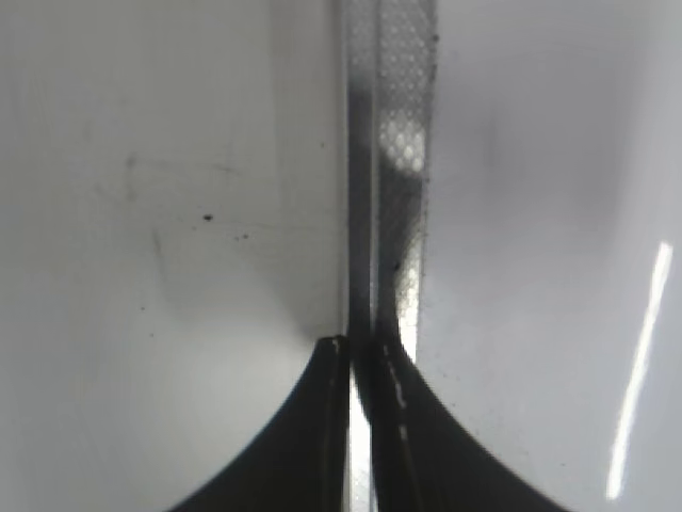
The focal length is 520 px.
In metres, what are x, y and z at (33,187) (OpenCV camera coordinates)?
(-0.064, -0.011, 0.110)

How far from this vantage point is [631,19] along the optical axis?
0.331 ft

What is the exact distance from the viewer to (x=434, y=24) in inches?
3.91

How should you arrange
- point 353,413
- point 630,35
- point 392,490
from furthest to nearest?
point 353,413 > point 630,35 > point 392,490

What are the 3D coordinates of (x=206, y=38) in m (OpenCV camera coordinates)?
(-0.026, -0.038, 0.101)

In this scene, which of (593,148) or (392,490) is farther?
(593,148)

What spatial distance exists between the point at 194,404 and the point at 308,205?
0.06 m

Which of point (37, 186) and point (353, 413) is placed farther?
point (353, 413)

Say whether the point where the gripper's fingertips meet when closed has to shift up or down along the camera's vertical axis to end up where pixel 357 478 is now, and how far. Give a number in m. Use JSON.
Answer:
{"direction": "down", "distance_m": 0.029}

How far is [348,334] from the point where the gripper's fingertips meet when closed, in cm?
1.4

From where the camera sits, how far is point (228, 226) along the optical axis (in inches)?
4.55

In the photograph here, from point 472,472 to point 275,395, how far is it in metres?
0.07

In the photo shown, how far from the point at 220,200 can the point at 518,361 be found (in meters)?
0.08

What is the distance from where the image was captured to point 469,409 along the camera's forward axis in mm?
133

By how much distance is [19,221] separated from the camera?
0.370ft

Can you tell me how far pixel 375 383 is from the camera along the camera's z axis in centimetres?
10.0

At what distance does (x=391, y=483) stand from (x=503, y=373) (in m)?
0.06

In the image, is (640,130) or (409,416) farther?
(640,130)

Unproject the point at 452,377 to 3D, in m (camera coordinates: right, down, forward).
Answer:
(0.027, 0.034, 0.129)

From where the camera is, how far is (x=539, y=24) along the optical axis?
0.10 meters

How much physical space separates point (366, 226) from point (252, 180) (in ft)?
0.09

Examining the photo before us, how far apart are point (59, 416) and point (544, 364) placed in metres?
0.12

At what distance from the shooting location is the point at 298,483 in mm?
68

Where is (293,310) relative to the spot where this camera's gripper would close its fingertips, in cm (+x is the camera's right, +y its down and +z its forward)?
(-1.4, -1.8, 0.5)

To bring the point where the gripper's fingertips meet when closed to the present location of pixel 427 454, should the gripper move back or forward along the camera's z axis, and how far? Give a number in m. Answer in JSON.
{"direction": "back", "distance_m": 0.045}

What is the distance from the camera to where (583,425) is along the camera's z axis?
0.14 metres

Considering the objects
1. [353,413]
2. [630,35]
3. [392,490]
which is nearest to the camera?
[392,490]
